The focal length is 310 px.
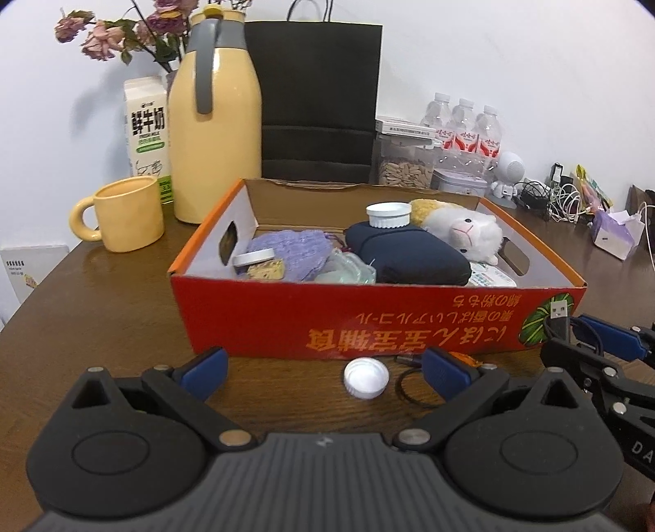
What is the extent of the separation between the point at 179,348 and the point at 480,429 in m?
0.217

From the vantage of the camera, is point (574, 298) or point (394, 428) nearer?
point (394, 428)

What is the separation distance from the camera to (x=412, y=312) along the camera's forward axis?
0.190 meters

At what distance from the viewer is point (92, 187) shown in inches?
23.16

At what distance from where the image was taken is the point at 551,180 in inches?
25.62

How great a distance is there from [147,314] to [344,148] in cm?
41.5

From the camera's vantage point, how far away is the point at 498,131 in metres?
0.564

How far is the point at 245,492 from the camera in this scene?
0.042m

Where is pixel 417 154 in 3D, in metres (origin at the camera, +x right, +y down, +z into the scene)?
(0.164, -0.213, 0.502)

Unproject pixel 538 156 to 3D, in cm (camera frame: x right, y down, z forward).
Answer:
(57.4, -31.6, 63.1)

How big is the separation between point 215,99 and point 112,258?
0.783ft

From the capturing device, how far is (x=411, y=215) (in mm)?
311

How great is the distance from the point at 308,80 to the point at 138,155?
0.312 meters

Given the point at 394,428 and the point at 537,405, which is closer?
the point at 537,405

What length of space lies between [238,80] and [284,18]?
0.941 ft

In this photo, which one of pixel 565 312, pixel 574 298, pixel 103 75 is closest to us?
pixel 565 312

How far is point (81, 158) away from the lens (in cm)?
54.3

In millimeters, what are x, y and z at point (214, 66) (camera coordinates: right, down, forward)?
(-142, -265, 306)

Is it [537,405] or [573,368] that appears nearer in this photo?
[537,405]

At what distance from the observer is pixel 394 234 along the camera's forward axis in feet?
0.805

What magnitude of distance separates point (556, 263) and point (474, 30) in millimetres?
598

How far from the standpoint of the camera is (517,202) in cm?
65.9

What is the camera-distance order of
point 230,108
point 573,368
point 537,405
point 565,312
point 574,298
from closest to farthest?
point 537,405 → point 573,368 → point 565,312 → point 574,298 → point 230,108
